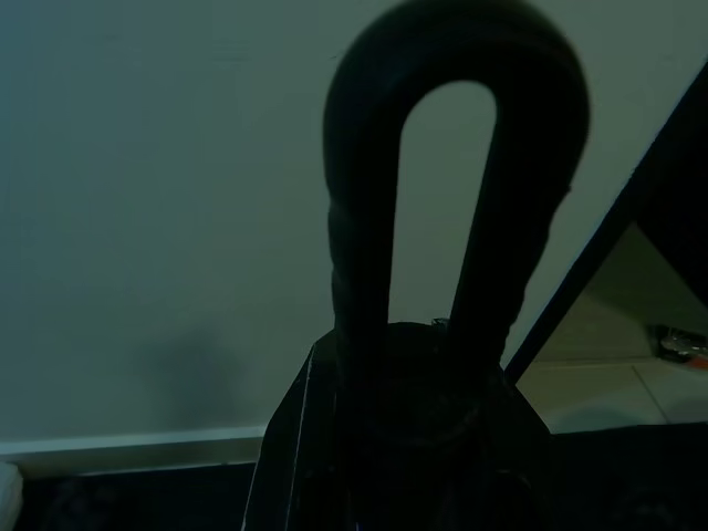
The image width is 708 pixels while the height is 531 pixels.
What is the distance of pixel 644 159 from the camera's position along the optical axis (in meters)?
0.439

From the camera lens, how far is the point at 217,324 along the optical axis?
0.505 m

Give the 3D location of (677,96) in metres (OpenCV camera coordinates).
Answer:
(0.288, -0.145, 0.399)

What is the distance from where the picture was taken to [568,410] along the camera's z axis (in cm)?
88.3

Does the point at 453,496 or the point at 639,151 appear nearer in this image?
the point at 453,496

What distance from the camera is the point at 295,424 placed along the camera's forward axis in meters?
0.068

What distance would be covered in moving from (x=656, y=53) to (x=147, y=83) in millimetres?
411

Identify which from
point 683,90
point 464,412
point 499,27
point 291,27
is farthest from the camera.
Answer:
point 683,90

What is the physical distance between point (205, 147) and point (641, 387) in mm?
1002

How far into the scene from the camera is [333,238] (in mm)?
60

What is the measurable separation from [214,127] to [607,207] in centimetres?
40.3

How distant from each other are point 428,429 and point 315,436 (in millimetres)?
16

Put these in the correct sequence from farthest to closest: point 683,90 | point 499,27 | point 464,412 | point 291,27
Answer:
point 683,90
point 291,27
point 464,412
point 499,27

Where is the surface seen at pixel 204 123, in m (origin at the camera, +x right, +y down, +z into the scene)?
(-0.123, -0.112, 0.367)

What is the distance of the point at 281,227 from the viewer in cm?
43.9

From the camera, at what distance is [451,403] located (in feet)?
0.223

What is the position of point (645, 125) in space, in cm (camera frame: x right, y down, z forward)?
(27.0, -12.5, 41.5)

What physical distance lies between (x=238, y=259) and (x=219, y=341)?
0.123 m

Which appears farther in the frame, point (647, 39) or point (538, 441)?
point (647, 39)

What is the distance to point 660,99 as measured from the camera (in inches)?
15.67

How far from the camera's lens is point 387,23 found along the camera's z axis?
0.052 meters

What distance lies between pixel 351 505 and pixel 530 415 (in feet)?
0.102
